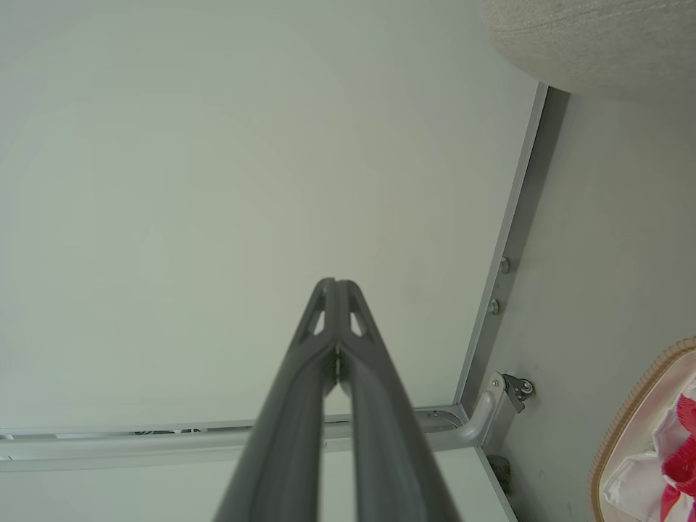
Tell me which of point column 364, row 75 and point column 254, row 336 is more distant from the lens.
point column 254, row 336
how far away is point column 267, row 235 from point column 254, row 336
23.7cm
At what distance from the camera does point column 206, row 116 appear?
55.6cm
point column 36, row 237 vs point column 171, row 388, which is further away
point column 171, row 388
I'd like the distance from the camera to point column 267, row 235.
66.6cm
